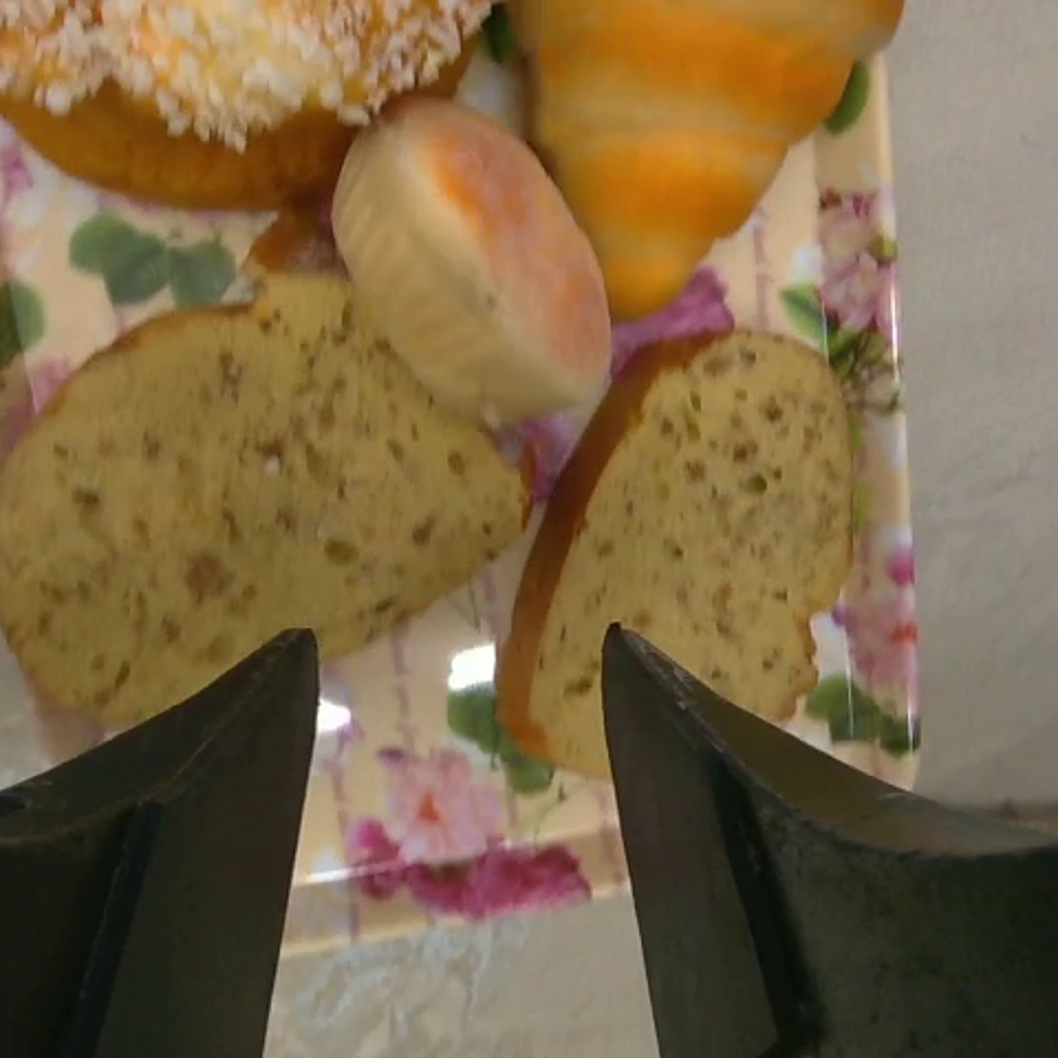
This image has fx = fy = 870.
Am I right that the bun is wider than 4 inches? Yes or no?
No.
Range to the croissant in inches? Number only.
6
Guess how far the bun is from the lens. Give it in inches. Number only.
6
